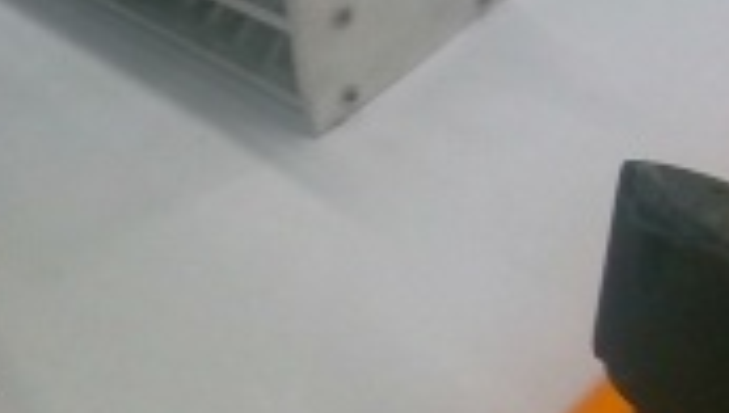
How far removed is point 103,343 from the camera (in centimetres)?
25.1

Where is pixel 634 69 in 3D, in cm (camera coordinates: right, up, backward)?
(8.6, 4.5, -31.8)

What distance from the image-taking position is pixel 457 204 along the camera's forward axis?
11.02 inches

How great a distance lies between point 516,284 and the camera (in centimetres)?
25.6

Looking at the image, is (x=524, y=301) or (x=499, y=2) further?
(x=499, y=2)

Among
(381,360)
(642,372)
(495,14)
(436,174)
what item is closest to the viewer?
(642,372)

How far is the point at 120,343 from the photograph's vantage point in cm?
25.1

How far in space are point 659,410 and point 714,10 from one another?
27.0 cm

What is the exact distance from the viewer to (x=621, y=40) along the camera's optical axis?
33.0 cm

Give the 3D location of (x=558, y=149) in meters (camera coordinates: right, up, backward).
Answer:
(0.058, 0.017, -0.293)

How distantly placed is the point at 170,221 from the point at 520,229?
0.11m

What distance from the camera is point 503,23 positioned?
0.34m

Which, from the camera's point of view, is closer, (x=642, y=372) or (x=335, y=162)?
(x=642, y=372)

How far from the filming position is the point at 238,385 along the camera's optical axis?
23.8cm

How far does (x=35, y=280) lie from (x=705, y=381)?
0.734ft

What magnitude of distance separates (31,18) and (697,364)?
0.35m

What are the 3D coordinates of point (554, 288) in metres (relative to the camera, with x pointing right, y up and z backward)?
(0.049, -0.022, -0.254)

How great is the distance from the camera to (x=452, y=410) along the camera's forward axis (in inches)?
8.98

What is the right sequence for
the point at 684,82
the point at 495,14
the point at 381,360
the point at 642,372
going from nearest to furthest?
1. the point at 642,372
2. the point at 381,360
3. the point at 684,82
4. the point at 495,14

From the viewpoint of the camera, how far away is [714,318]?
90mm

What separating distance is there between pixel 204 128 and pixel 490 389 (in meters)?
0.14

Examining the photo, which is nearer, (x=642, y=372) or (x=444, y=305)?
(x=642, y=372)

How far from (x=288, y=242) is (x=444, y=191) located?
0.05 meters
